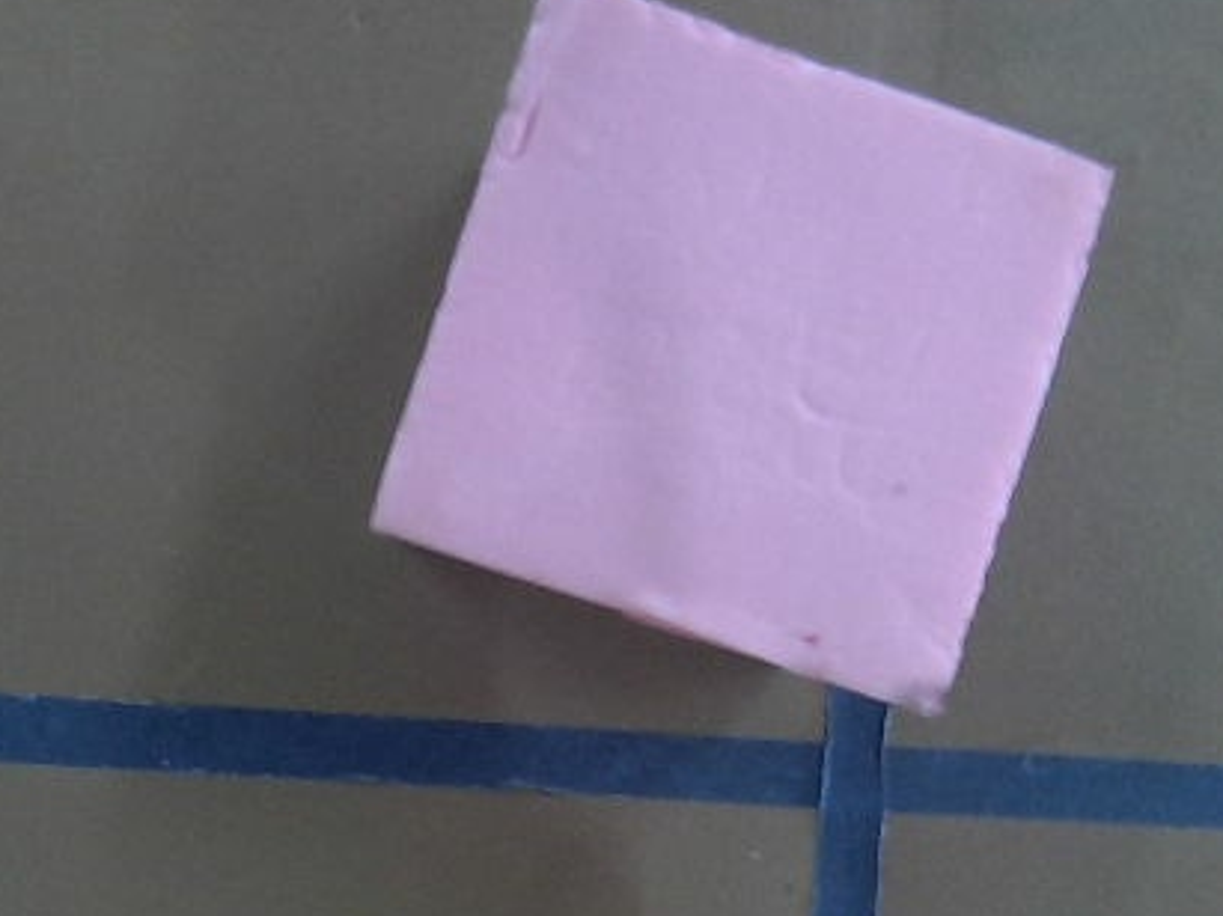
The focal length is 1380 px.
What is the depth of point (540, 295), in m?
0.138
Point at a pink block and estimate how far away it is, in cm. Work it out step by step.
Location: (763, 289)
Opposite edges: (459, 248), (1027, 437)
Apparent size = √((1027 - 459)² + (437 - 248)²) = 599 px
Real size ≈ 6.1 cm
Depth = focal length × real size / apparent size = 1380 × 6.1 / 599 = 14.1 cm
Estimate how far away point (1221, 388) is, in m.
0.205
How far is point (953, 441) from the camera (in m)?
0.142
